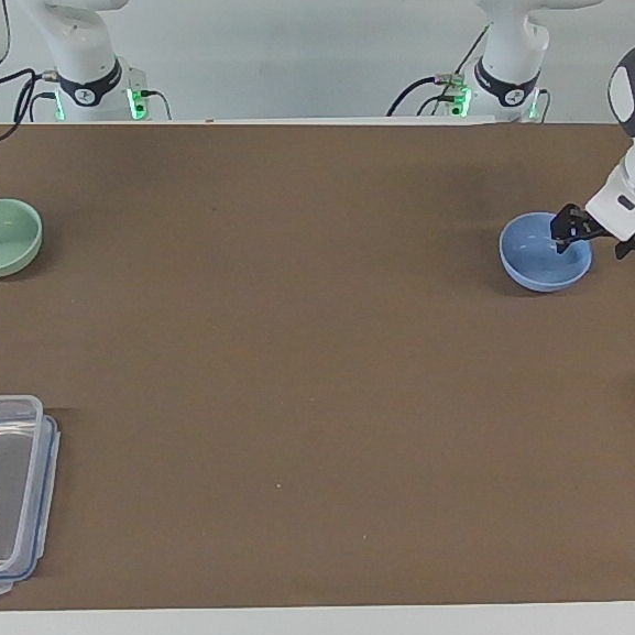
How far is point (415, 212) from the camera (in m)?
1.135
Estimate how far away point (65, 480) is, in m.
0.863
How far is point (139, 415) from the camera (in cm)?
91.8
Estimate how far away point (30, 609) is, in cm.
77.7
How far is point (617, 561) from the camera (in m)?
0.820
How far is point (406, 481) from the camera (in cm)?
87.4
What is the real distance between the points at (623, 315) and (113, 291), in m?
0.773
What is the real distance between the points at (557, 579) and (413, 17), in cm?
143.6
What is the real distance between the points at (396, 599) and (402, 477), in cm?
14.5
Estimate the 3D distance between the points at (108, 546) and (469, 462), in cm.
46.9
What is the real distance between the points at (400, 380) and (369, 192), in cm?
35.2
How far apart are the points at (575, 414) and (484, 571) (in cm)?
25.3
